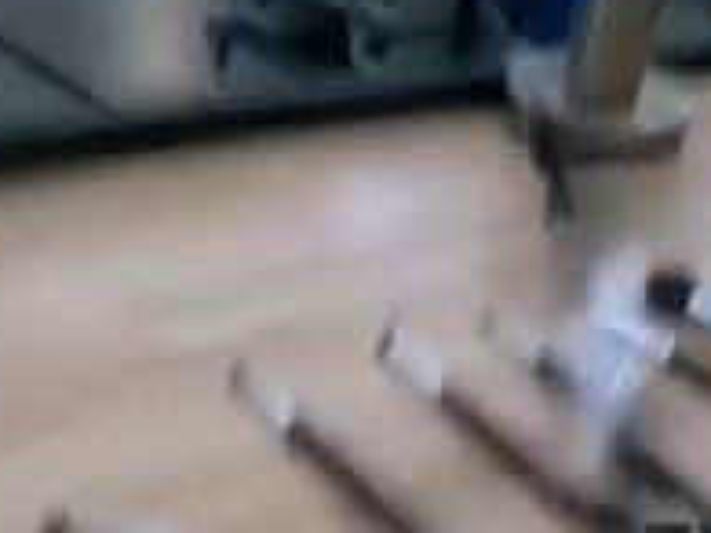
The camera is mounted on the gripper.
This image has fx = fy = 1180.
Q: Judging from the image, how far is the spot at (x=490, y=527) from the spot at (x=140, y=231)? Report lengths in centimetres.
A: I'd say 20.9 cm.
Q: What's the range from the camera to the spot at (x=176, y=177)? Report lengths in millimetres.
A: The spot at (x=176, y=177) sits about 514 mm away.
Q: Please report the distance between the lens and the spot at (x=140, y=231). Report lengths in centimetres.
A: Maybe 45.9 cm.
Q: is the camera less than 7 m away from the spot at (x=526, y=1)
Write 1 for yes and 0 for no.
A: 1
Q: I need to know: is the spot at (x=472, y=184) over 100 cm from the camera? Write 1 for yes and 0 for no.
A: 0
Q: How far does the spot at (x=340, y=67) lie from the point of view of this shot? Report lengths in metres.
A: Its depth is about 3.568 m.
